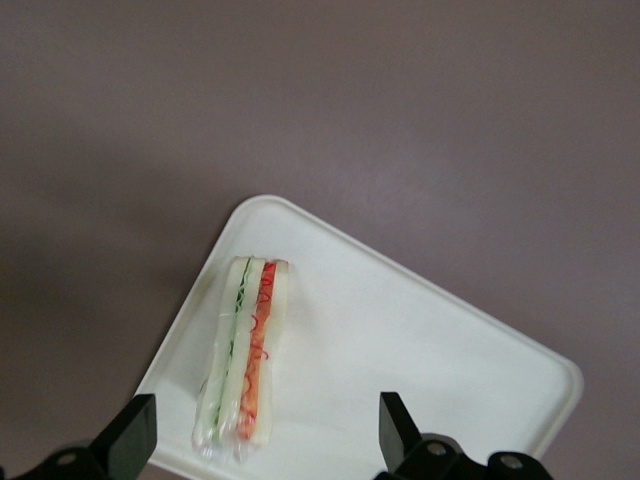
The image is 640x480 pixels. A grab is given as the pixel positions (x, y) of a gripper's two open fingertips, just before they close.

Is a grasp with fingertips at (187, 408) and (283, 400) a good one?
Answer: Yes

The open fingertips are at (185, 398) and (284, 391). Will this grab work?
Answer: Yes

